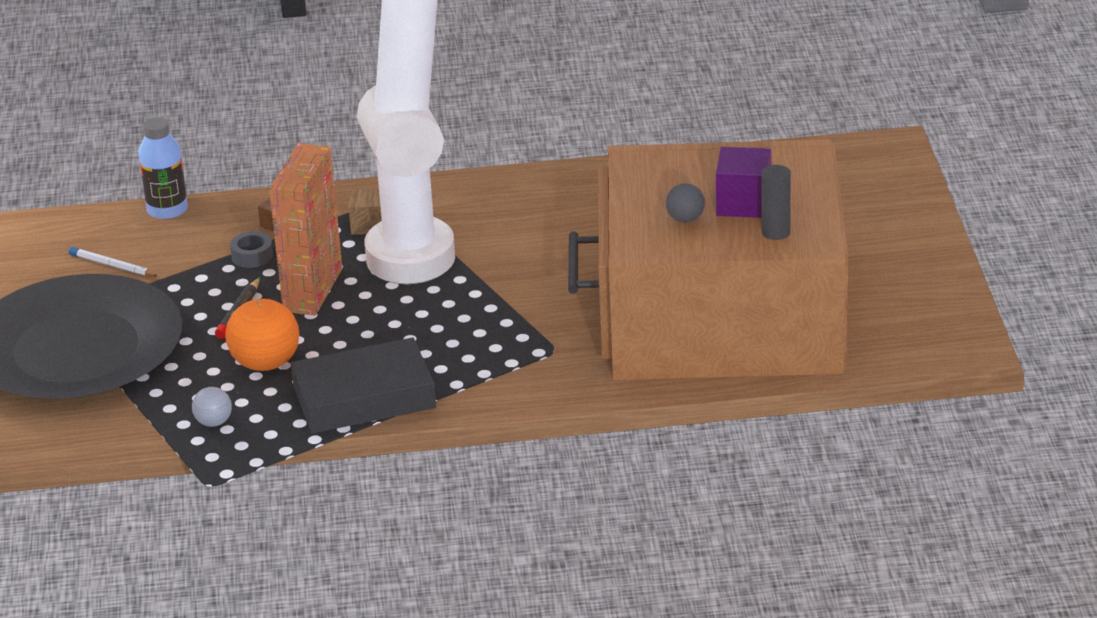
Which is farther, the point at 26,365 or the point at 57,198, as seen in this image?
the point at 57,198

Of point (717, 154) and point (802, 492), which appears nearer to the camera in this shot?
point (717, 154)

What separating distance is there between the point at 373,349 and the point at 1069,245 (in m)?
1.804

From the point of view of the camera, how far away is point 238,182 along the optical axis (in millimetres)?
5023

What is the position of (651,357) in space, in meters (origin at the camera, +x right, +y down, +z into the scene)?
(0.113, 0.053, 3.260)

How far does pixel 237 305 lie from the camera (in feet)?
11.153

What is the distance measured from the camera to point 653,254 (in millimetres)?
3205

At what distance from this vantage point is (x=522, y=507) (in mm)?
4270

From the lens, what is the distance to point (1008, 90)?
5.162 meters

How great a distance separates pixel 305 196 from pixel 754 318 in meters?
0.518

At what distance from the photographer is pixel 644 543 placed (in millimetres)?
4191

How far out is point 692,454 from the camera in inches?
171.42

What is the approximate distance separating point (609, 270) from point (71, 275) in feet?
2.192

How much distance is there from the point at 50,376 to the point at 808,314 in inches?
33.15

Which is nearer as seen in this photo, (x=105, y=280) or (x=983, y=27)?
(x=105, y=280)

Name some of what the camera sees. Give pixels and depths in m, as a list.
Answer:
- marker (239, 302): 3.404 m
- box (363, 385): 3.226 m

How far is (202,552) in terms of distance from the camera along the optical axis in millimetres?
4216

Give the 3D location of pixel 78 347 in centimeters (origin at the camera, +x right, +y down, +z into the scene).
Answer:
(-52.9, 4.3, 336.2)
